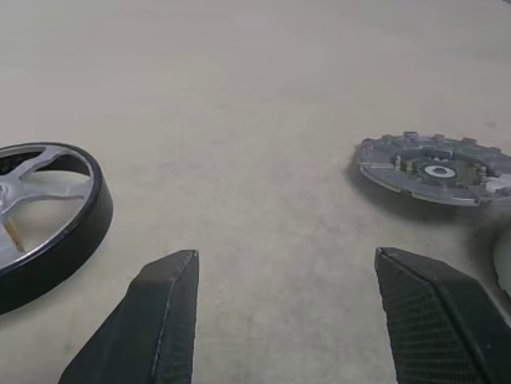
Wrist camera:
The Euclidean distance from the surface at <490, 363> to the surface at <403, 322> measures 2.6cm.
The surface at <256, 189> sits 24.5cm from the camera.
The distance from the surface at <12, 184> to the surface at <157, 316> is 13.4cm.
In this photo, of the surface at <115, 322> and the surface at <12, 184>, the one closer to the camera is the surface at <115, 322>.
